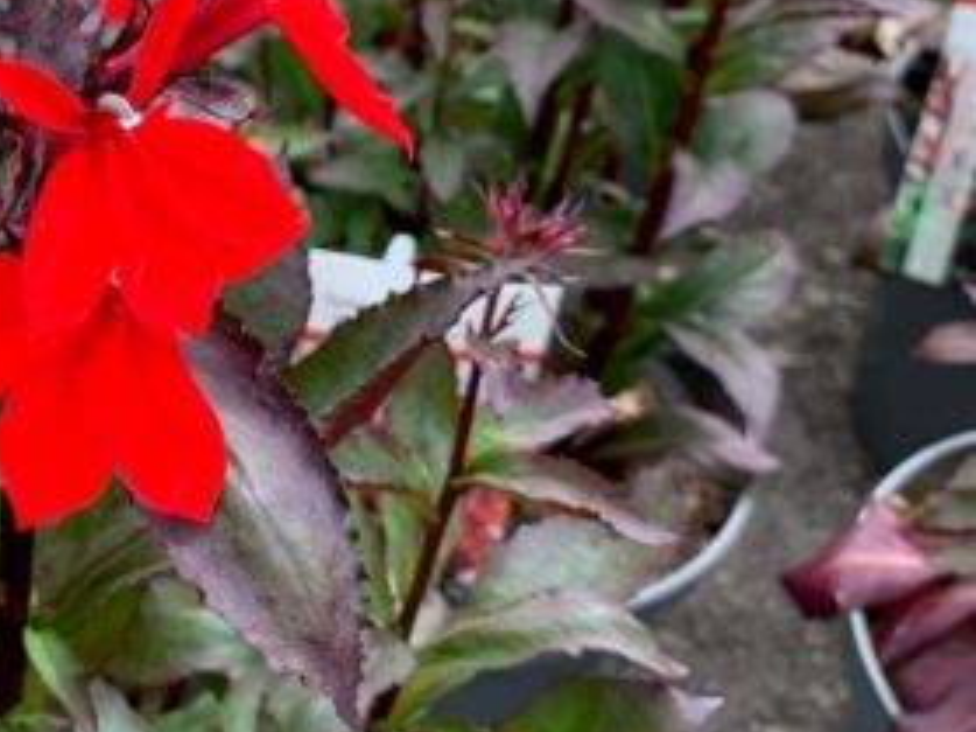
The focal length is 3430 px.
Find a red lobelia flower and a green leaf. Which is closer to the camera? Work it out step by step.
Red lobelia flower: at (141, 190), depth ≈ 45.5 cm
Green leaf: at (274, 530), depth ≈ 50.5 cm
Compare the depths: 45.5 < 50.5
Answer: red lobelia flower
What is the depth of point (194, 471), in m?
0.463
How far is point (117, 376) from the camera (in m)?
0.462
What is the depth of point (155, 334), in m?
0.462
